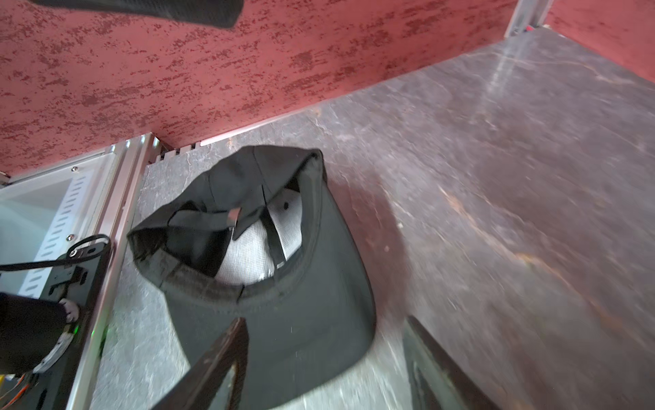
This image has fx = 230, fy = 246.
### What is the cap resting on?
a grey marble-patterned surface

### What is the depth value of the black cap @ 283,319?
0.204 meters

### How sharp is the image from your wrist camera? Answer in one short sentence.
The image is somewhat soft and blurry, especially toward the edges.

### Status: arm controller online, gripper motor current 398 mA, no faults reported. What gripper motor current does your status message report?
398 mA

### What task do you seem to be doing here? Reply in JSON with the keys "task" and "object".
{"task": "reaching to grasp an item", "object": "cap"}

